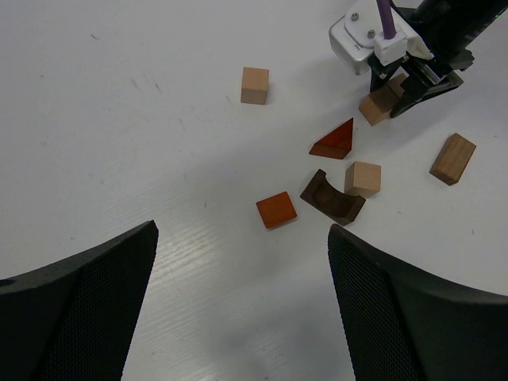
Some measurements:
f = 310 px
Query: If someone meant to list the orange-red cube at (x=276, y=209) and the tan bar from right to left but mistakenly went left to right, which would they name first, the tan bar or the orange-red cube at (x=276, y=209)?
Result: the orange-red cube
Query: Which of the two gets the larger horizontal pixel coordinate, the reddish triangle or the tan bar?
Result: the tan bar
Query: If this image were a map with north pointing up, which of the reddish triangle or the orange-red cube at (x=276, y=209) would lie further north?
Result: the reddish triangle
